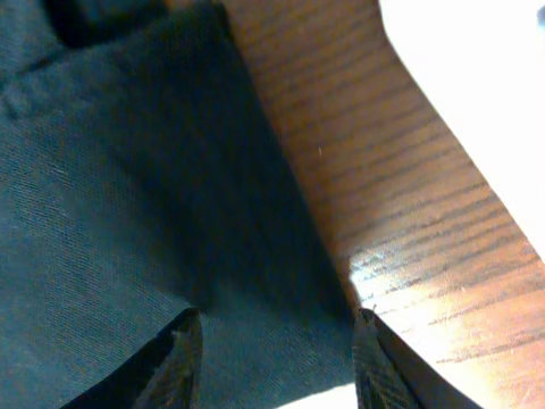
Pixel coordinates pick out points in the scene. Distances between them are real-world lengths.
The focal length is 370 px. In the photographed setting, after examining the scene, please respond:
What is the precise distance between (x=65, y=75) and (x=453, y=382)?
0.144 metres

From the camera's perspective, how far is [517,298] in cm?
10.7

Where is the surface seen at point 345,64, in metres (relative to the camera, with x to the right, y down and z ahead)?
(0.018, -0.034, 0.089)

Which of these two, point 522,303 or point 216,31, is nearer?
point 216,31

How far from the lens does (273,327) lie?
0.109m

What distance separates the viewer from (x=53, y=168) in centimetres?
9.8

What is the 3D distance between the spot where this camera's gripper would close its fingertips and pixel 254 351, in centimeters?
2.0

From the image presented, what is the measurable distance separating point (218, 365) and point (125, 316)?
1.25 inches

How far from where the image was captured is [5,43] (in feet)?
0.297

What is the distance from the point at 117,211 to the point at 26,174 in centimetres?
2.6

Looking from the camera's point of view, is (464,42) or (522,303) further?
(522,303)

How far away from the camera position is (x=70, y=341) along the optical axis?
0.114 meters

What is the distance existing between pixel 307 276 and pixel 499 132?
0.062 m

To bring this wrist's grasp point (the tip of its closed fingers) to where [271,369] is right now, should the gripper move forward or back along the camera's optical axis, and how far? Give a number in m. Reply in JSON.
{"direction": "forward", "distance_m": 0.018}

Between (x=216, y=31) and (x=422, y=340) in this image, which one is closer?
(x=216, y=31)

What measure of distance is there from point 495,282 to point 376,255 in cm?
3.6

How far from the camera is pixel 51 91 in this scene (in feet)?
0.300

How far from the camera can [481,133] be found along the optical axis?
91mm

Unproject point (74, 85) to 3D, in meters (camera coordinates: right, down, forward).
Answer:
(-0.049, -0.029, 0.091)

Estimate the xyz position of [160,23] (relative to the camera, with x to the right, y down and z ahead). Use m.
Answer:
(-0.026, -0.042, 0.086)

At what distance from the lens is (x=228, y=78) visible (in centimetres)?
8.9

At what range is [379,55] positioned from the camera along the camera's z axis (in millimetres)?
88

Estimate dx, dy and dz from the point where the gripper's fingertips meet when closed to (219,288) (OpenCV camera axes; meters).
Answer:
(-0.016, -0.010, 0.012)

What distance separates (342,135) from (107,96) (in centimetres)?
6.0

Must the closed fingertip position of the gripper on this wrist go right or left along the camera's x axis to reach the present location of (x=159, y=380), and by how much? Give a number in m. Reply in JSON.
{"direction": "left", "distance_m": 0.021}
